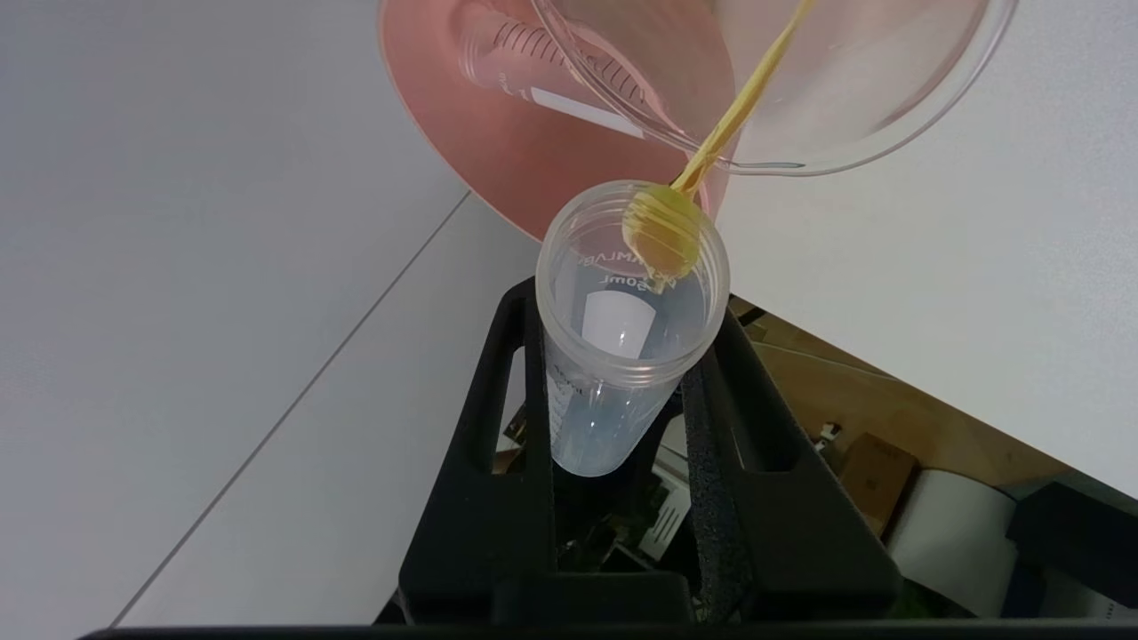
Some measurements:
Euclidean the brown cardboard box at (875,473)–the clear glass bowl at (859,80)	251 cm
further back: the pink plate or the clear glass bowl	the pink plate
